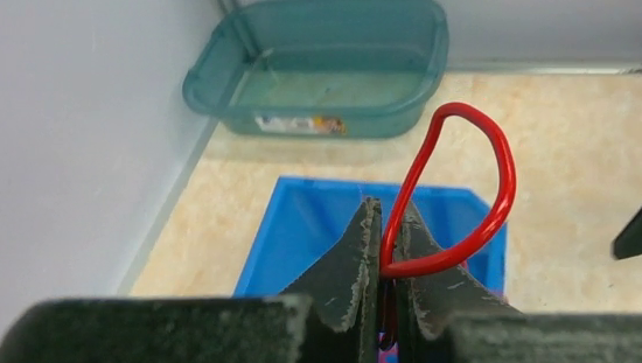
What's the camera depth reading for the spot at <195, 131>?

Approximately 79.0 cm

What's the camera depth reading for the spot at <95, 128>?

Approximately 63.7 cm

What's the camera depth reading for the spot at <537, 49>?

Approximately 73.3 cm

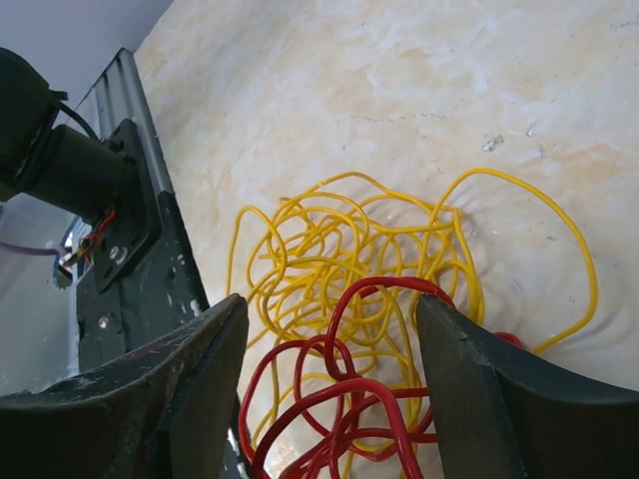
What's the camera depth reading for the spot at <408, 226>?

Approximately 18.4 cm

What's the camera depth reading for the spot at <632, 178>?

Approximately 13.4 cm

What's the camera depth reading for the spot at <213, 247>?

Approximately 27.6 cm

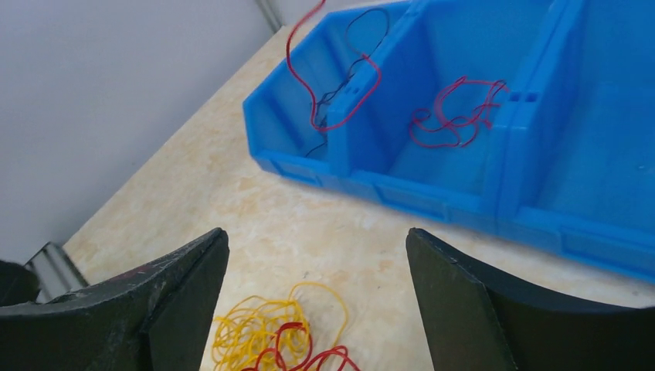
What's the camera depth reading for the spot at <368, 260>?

Approximately 33.1 cm

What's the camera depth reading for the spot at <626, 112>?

Approximately 31.5 cm

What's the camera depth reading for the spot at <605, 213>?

Approximately 26.6 cm

